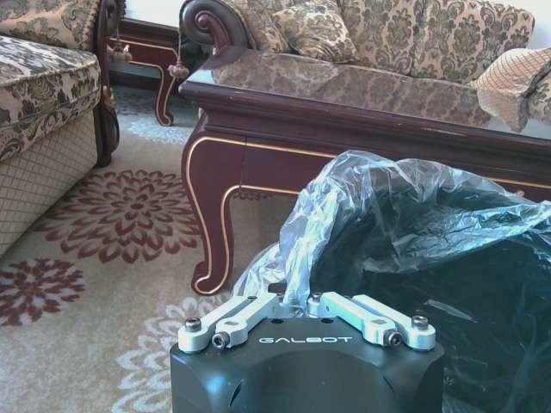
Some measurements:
Prompt: Say the depth of the spot at (281, 42). [metres] Number only.
Response: 1.799

Prompt: How far is the spot at (374, 27) located from the spot at (456, 126), in metres? Number only.
Response: 1.837

Prompt: Out of the spot at (456, 126) and the spot at (479, 52), which one is the farther away?
Response: spot at (479, 52)

Prompt: Depth reading at the spot at (496, 174), in metres? Number only.
Response: 0.720

Prompt: Is it the spot at (374, 27) or the spot at (59, 55) that's farther from the camera?
Response: spot at (374, 27)

Prompt: Please tell me the depth of the spot at (145, 243) as seen from the camera. [metres] Number only.
Response: 0.986

